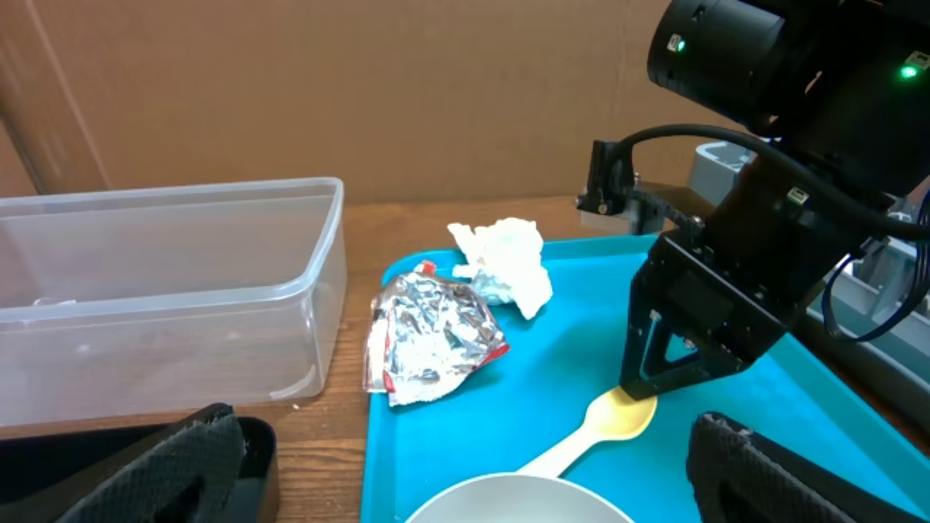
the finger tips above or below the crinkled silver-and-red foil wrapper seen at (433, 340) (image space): Below.
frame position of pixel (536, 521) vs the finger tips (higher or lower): Lower.
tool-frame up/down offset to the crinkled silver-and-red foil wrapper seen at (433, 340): Down 11.3 cm.
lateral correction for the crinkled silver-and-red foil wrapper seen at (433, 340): Left.
